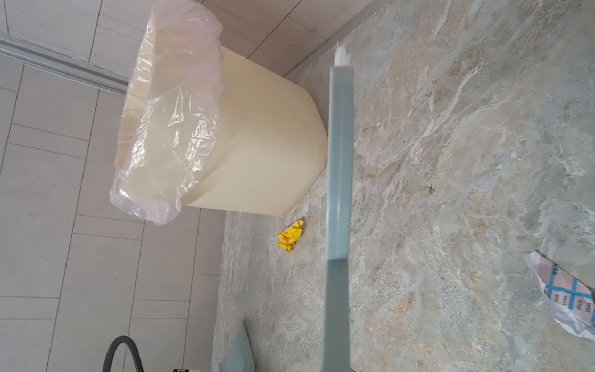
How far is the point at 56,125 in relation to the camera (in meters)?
0.806

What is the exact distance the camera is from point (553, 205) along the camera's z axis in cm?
28.3

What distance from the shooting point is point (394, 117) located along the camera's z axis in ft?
1.516

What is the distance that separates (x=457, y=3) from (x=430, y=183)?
0.653 ft

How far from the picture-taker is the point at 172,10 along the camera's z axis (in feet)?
1.568

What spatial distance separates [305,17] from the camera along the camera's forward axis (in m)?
0.627

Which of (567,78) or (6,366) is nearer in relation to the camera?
(567,78)

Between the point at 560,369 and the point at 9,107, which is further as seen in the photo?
the point at 9,107

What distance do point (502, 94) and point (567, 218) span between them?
129mm

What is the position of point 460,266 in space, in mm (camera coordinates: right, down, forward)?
(164, 76, 343)

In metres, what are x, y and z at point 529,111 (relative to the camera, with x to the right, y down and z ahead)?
(0.213, -0.063, 0.314)

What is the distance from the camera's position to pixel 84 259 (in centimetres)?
79.0

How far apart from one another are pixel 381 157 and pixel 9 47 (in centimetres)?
77.1

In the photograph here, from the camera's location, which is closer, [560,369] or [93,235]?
[560,369]

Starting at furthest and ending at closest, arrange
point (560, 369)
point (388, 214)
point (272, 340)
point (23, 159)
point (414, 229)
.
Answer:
point (23, 159), point (272, 340), point (388, 214), point (414, 229), point (560, 369)

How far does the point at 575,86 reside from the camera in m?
0.287

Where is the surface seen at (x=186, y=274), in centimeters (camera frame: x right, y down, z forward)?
(-26.6, 20.5, 89.2)

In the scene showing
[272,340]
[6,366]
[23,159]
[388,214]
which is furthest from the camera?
[23,159]

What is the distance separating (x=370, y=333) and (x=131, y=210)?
354 mm

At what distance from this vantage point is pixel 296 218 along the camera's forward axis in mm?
618

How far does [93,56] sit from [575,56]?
0.848m

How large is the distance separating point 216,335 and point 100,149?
0.468 metres

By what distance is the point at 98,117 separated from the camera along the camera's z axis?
0.852 m
